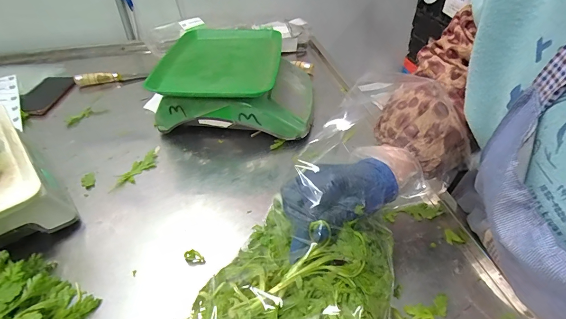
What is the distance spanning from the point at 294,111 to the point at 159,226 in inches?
11.79

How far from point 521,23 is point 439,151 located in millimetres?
136

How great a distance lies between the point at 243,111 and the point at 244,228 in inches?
8.18

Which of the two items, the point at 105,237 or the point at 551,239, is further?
the point at 105,237

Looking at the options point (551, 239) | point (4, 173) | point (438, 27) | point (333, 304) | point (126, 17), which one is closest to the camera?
point (551, 239)

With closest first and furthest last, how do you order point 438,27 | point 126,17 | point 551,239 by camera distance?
point 551,239
point 126,17
point 438,27

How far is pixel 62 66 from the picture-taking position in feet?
2.815

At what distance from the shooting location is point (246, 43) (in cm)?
68.6

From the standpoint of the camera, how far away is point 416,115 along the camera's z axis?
0.348 metres

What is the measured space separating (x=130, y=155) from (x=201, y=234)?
0.759ft

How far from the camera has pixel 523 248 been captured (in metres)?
0.209

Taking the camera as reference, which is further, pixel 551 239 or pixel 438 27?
pixel 438 27

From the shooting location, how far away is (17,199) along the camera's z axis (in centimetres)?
36.2

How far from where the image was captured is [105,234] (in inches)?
17.18

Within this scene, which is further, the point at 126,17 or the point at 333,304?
the point at 126,17

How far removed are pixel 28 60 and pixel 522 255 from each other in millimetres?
1108

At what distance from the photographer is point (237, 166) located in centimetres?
54.7

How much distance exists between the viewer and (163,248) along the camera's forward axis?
42.4 centimetres

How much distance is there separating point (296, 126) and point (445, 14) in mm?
745

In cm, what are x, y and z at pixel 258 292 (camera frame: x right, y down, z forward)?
(-2.2, 11.7, 28.3)

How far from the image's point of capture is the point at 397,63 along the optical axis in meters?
1.214

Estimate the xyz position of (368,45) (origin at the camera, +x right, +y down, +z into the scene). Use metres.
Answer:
(0.294, -0.390, 1.100)

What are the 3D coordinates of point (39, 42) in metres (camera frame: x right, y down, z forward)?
(-0.763, -0.366, 1.003)
